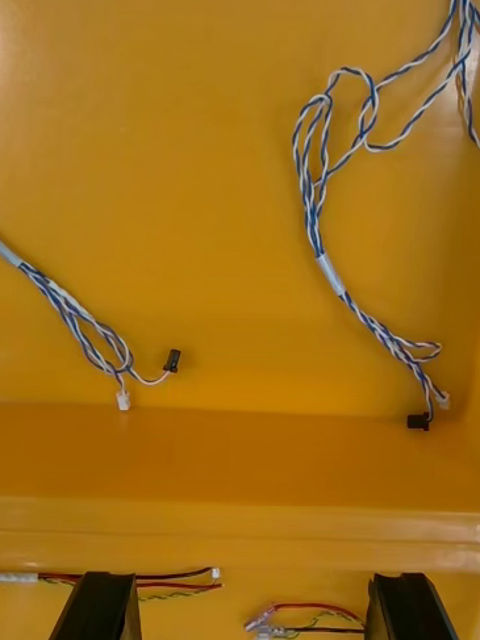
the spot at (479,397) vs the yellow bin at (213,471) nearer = The yellow bin at (213,471)
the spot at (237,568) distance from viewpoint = 28 centimetres
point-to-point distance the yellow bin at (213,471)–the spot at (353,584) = 14 centimetres
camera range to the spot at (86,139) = 21 centimetres
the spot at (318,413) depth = 25 centimetres
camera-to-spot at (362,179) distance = 22 centimetres
